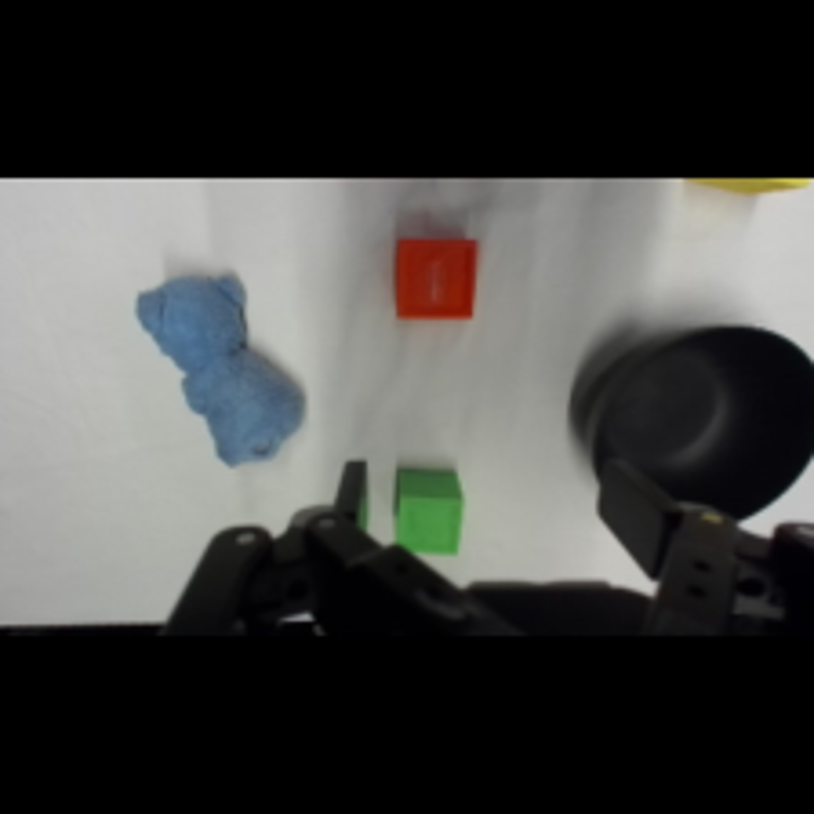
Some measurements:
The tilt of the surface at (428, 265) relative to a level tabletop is 3°.
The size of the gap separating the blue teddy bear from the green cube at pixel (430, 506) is 98 mm.
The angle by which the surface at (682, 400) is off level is 1°.
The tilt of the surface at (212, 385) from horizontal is 22°.
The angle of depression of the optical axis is 71°.
